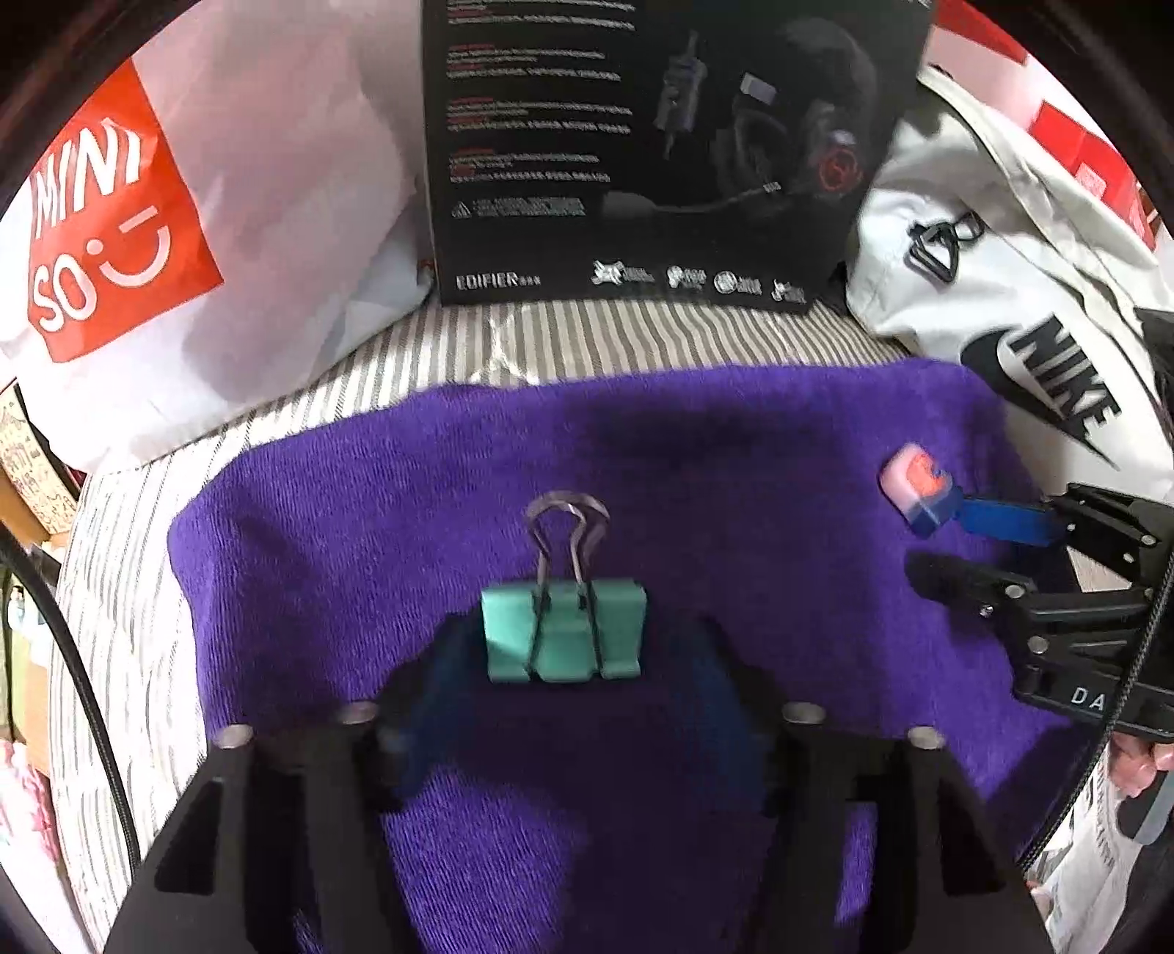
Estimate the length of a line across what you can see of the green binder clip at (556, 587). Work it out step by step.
Real size ≈ 3.8 cm
Endpoints: (490, 587), (640, 587)
Size in pixels = 640 - 490 = 150 px
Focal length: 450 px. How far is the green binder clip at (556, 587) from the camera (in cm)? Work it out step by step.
Distance = focal length × real size / size in pixels = 450 × 3.8 / 150 = 11.4 cm
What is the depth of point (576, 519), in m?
0.141
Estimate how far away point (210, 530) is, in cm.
9.6
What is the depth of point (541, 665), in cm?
11.5
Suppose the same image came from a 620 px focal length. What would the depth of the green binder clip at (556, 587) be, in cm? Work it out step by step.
Distance = focal length × real size / size in pixels = 620 × 3.8 / 150 = 15.7 cm
